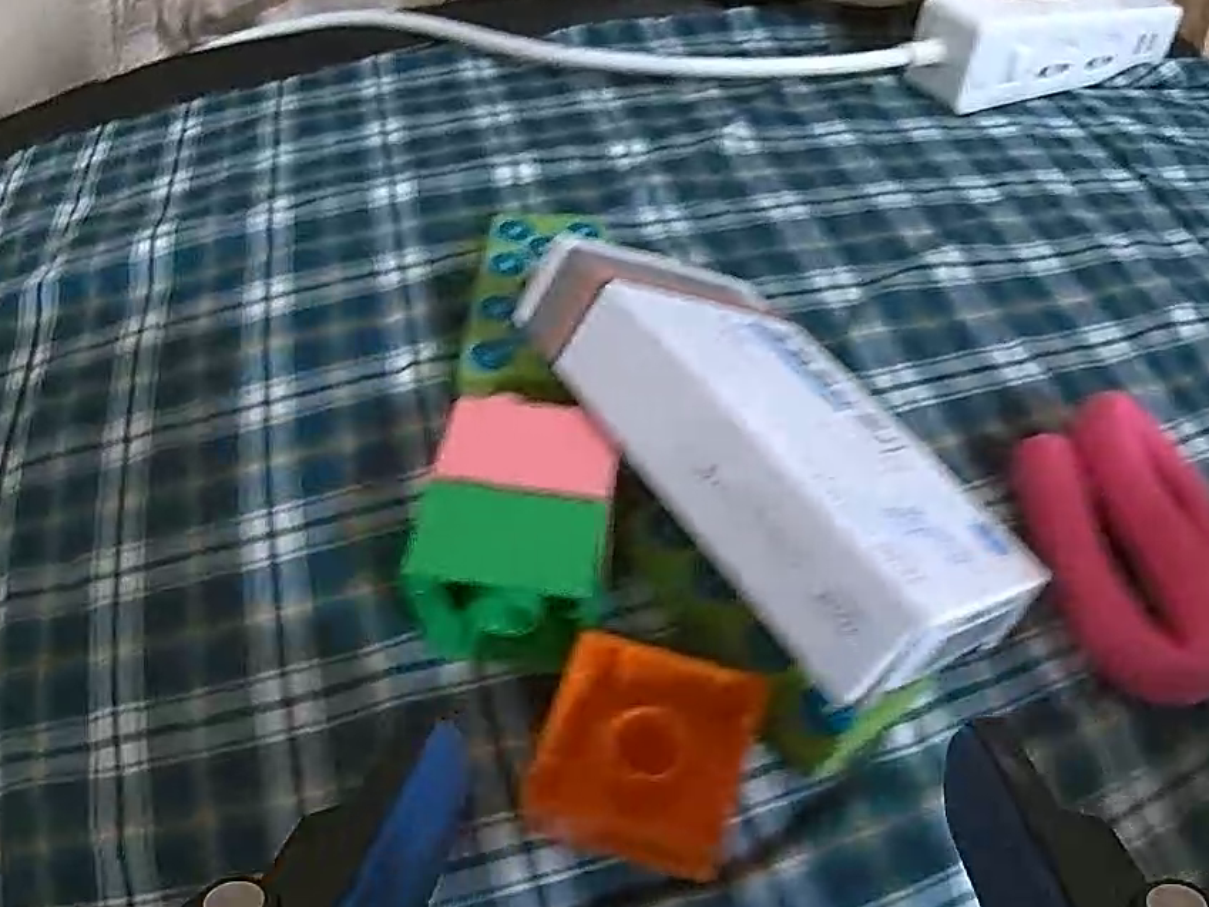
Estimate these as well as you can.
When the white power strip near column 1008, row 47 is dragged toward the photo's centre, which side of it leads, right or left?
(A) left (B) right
A
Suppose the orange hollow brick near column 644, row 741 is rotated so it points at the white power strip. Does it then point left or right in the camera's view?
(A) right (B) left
A
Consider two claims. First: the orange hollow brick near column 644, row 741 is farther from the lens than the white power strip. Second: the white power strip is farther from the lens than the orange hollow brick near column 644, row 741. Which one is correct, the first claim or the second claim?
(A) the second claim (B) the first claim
A
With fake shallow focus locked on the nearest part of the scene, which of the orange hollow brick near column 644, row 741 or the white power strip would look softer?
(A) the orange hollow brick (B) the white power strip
B
